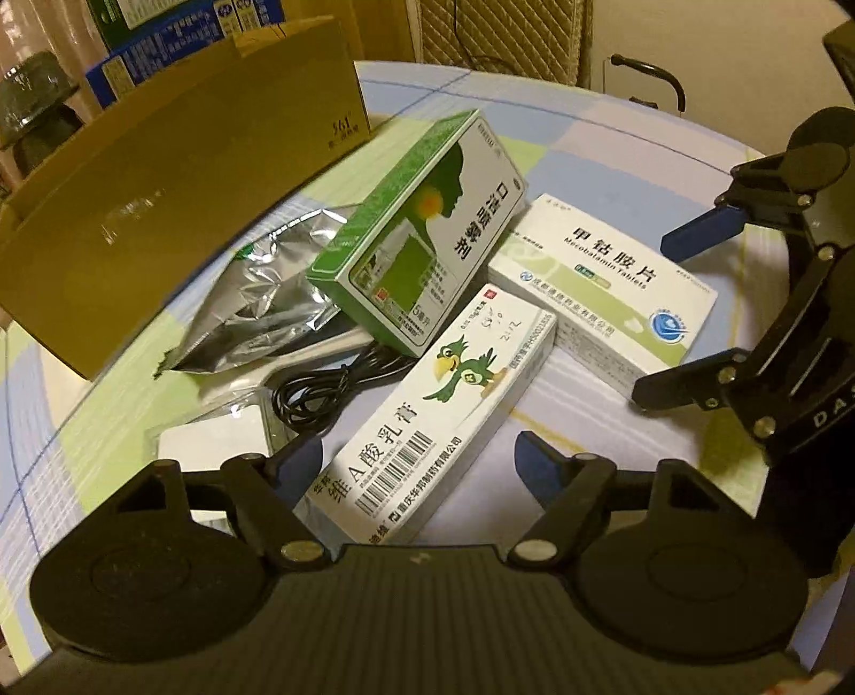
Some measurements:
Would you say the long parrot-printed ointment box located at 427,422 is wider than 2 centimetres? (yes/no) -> Yes
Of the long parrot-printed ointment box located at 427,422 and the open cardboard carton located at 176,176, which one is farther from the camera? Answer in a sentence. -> Measured from the camera, the farther of the open cardboard carton located at 176,176 and the long parrot-printed ointment box located at 427,422 is the open cardboard carton.
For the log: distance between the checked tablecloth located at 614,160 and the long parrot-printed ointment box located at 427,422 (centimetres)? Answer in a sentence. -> A string stretched from the checked tablecloth located at 614,160 to the long parrot-printed ointment box located at 427,422 would measure 27.5 centimetres.
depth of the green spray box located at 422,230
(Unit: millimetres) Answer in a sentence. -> In this image, the depth of the green spray box located at 422,230 is roughly 166 millimetres.
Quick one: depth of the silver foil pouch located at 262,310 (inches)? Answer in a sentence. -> Seen from the camera, the silver foil pouch located at 262,310 lies at a depth of 7.7 inches.
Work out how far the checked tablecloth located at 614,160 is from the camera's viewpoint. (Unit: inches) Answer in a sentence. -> The z-distance from the camera to the checked tablecloth located at 614,160 is 11.1 inches.
